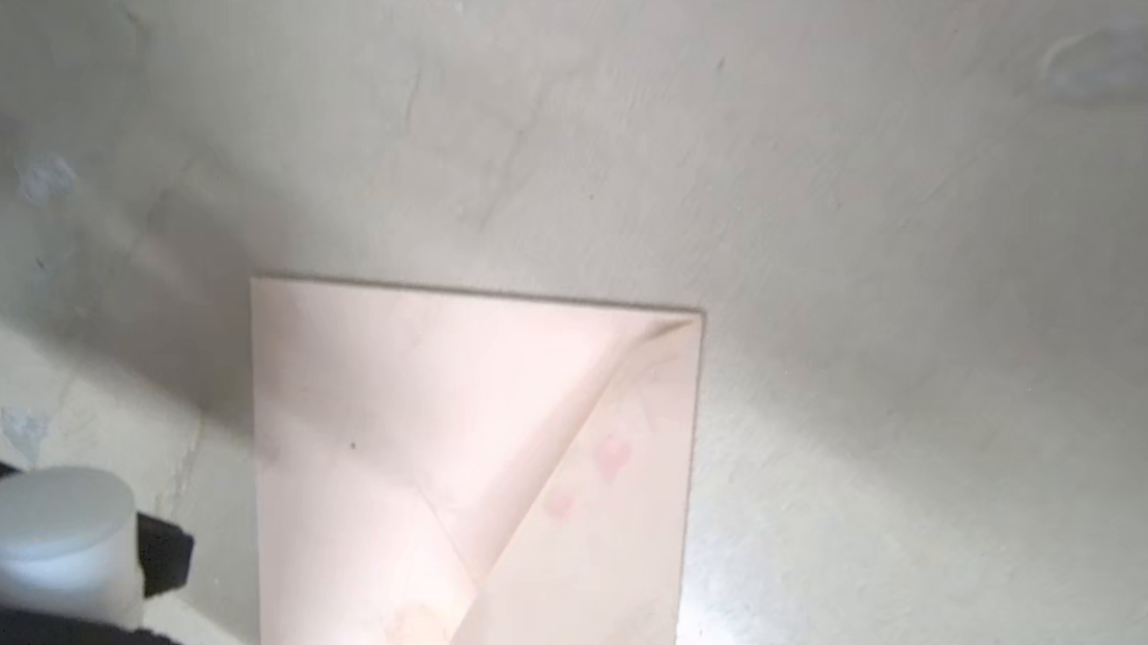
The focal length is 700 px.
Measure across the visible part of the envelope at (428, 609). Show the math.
Actual size ~ 11.1 cm
Opposite edges: (260, 596), (674, 630)
Apparent size = sqrt((674 - 260)**2 + (630 - 596)**2) = 415 px
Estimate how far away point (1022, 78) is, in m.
0.134
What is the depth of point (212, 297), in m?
0.179
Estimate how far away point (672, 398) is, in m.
0.157
